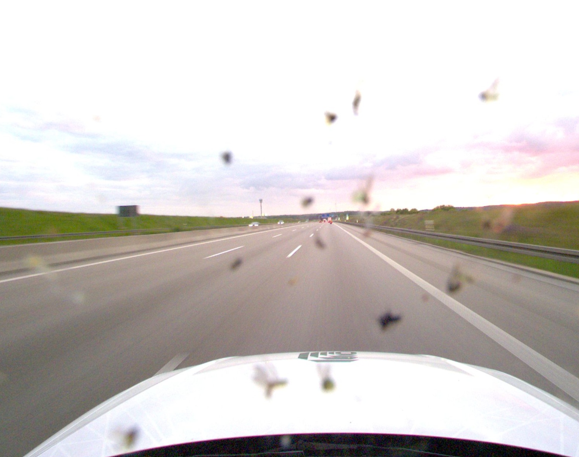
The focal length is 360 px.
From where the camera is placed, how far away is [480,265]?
10729 millimetres

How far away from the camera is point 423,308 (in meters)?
5.84

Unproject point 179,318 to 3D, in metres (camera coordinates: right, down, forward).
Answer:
(-1.70, 1.39, 5.90)

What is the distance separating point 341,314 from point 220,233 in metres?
29.5

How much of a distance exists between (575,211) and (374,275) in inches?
388

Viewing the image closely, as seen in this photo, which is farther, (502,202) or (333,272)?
(502,202)

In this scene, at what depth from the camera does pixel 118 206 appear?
59.5m

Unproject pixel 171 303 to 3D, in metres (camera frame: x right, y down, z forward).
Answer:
(-2.15, 1.37, 6.94)

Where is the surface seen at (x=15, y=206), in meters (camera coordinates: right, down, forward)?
(-32.16, -2.73, 45.71)

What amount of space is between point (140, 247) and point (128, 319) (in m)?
15.1

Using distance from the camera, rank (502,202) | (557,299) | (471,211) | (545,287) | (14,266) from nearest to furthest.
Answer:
(557,299), (545,287), (14,266), (502,202), (471,211)

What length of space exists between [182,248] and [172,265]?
807cm

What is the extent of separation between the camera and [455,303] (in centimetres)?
609

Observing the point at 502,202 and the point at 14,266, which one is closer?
the point at 14,266

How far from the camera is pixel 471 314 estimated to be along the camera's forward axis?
5.40 metres

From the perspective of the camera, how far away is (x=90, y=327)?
559 cm

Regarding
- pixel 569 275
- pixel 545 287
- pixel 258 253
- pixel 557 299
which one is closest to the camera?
pixel 557 299

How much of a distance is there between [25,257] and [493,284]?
14316 millimetres

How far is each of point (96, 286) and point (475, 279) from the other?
921cm

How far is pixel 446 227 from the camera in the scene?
25.0 m

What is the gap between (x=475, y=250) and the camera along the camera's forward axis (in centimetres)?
1444

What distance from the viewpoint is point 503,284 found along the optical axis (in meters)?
7.50

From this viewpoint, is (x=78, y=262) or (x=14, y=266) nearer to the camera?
(x=14, y=266)
